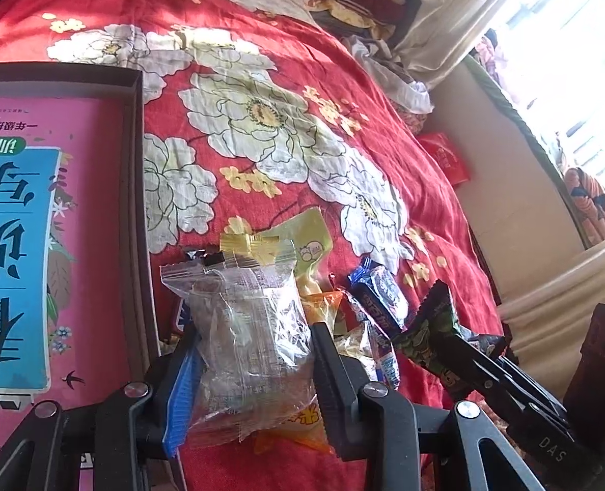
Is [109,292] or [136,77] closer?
[109,292]

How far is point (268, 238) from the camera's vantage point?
7.55 inches

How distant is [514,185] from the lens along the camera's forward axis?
4.316 feet

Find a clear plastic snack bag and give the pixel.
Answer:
(250, 334)

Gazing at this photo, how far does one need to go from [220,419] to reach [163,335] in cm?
8.5

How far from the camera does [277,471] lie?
0.511 ft

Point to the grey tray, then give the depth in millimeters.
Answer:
(136, 166), 177 millimeters

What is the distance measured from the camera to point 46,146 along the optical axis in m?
0.162

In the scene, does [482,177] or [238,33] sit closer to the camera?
[238,33]

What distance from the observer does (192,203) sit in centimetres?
21.2

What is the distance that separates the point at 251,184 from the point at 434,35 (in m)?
1.774

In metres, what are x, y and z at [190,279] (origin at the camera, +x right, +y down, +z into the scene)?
(-0.041, 0.013, 0.110)

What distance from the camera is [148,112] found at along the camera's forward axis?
0.771ft

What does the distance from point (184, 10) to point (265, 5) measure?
0.347 metres

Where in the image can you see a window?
(597, 54)

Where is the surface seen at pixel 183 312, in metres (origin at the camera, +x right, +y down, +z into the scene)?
(-0.066, 0.038, 0.164)

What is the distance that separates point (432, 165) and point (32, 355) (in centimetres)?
54.0

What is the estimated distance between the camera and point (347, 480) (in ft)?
0.580

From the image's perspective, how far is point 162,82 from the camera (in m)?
0.258

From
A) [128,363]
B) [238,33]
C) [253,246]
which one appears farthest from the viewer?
[238,33]
